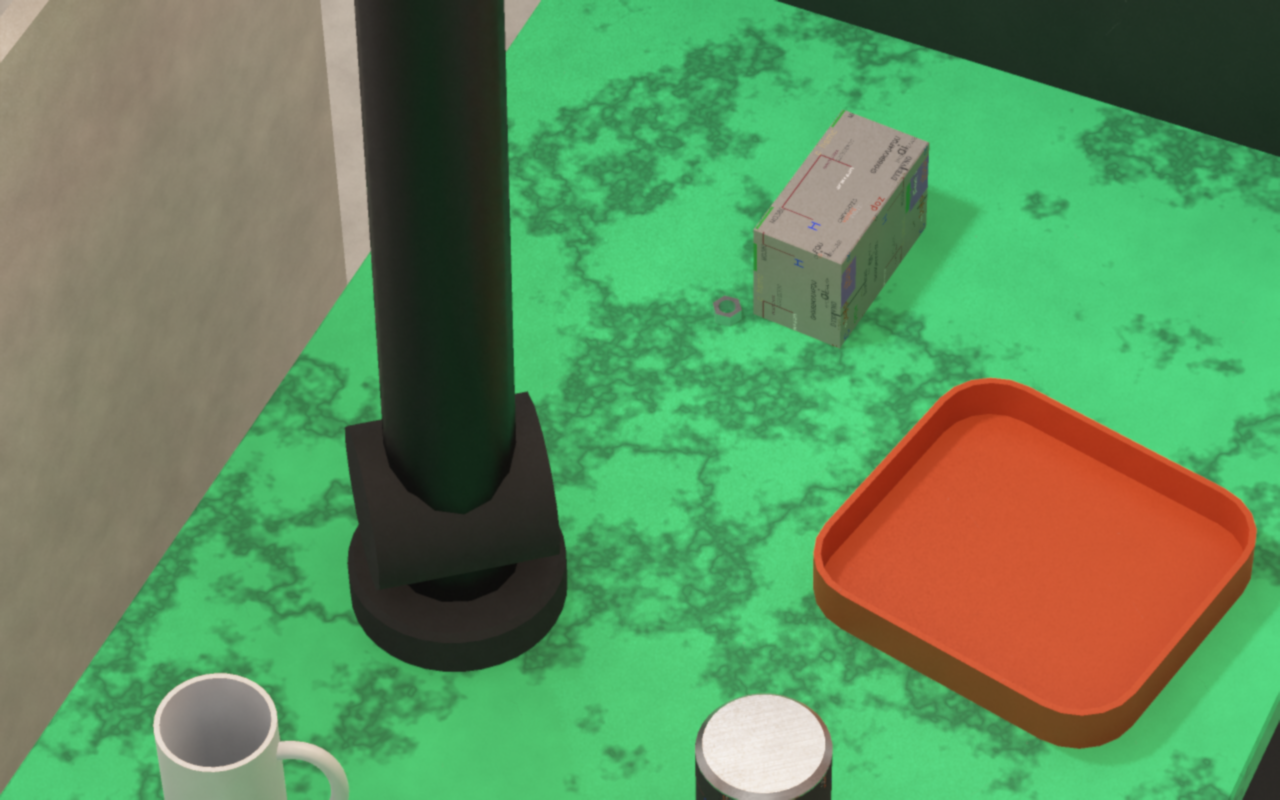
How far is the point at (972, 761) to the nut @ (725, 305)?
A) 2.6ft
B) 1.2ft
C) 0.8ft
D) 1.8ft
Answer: B
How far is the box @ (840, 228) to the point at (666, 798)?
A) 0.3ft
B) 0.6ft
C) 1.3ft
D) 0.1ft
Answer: C
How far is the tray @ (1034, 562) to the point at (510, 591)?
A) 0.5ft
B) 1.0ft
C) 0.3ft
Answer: B
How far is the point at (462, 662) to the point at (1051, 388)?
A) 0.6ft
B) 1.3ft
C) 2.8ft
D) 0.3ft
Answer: B
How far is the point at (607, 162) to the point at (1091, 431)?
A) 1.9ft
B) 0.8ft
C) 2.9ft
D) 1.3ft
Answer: D
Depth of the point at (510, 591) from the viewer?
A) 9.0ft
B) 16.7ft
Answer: A
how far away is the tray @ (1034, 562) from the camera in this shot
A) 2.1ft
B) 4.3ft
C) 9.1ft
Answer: C
